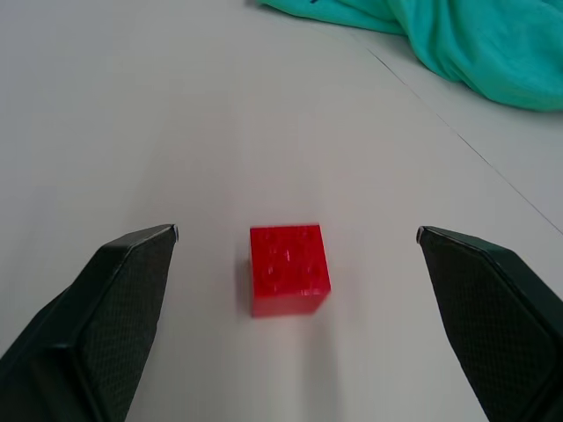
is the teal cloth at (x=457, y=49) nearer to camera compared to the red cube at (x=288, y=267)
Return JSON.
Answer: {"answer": false}
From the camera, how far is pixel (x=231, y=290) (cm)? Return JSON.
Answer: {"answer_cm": 16}
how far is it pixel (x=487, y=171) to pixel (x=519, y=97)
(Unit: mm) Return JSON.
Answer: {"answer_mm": 75}
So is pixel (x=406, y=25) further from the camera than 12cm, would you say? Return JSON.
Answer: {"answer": true}
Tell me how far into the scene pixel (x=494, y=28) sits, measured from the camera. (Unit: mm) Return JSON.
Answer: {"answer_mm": 265}
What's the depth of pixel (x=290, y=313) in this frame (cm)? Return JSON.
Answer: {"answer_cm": 15}
